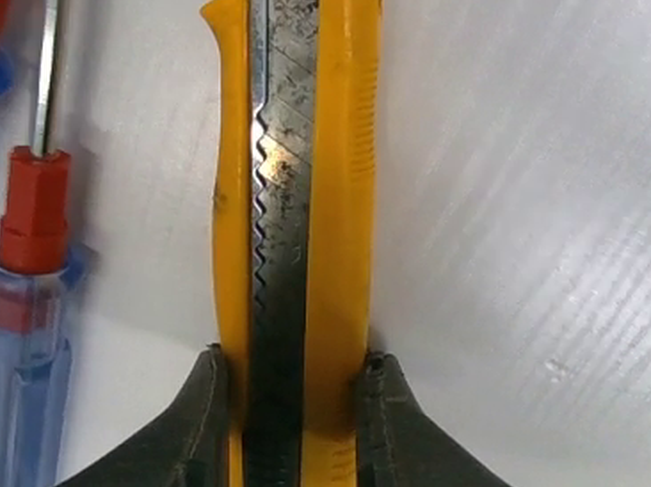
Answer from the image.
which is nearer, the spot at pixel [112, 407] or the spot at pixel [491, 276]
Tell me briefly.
The spot at pixel [491, 276] is the nearer one.
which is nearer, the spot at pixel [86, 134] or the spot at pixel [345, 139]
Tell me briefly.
The spot at pixel [345, 139] is the nearer one.
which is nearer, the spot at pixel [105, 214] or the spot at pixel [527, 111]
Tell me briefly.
The spot at pixel [527, 111] is the nearer one.
